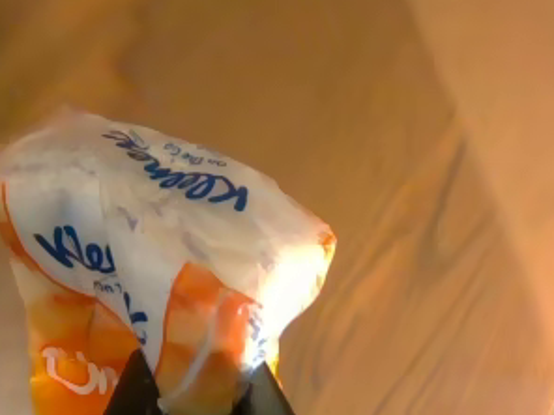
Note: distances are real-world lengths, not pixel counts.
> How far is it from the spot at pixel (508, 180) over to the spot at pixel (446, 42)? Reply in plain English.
The distance of the spot at pixel (508, 180) from the spot at pixel (446, 42) is about 10.6 centimetres.
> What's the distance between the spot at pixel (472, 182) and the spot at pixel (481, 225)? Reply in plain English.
A string stretched from the spot at pixel (472, 182) to the spot at pixel (481, 225) would measure 3.0 centimetres.
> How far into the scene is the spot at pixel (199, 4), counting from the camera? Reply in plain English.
The distance between the lens and the spot at pixel (199, 4) is 22.4 centimetres.
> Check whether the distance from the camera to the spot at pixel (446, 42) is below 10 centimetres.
no
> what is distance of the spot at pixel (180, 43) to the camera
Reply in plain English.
The range from the camera to the spot at pixel (180, 43) is 21.9 centimetres.
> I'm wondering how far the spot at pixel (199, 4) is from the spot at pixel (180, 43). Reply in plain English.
Taking depth into account, the spot at pixel (180, 43) and the spot at pixel (199, 4) are 1.8 centimetres apart.
